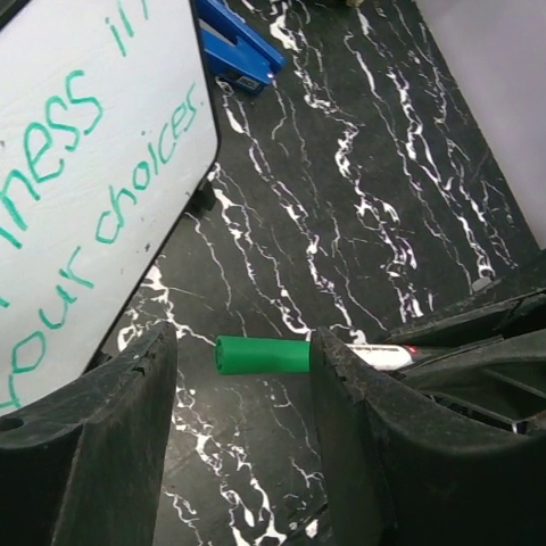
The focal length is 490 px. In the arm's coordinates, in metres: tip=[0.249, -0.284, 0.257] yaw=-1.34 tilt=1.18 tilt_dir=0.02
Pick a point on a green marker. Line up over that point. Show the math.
Green marker: pixel (248, 355)
Where the gripper would land: (228, 339)
Gap right in the picture ≈ 0.007 m
Gap up in the picture ≈ -0.005 m
Picture right, in the arm's axes = (cos(yaw), sin(yaw)) = (cos(-1.34), sin(-1.34)) = (0.229, -0.973)
Picture up, in the arm's axes = (-sin(yaw), cos(yaw)) = (0.973, 0.229)
Move = gap right · picture right + gap up · picture up = 0.007 · (0.229, -0.973) + (-0.005) · (0.973, 0.229) = (-0.003, -0.008) m
New position = tip + move = (0.249, -0.284) + (-0.003, -0.008) = (0.246, -0.292) m
Length of the move = √((-0.003)² + (-0.008)²) = 0.009 m
Lined up before the move (within 0.02 m)? 0.009 < 0.02, so yes
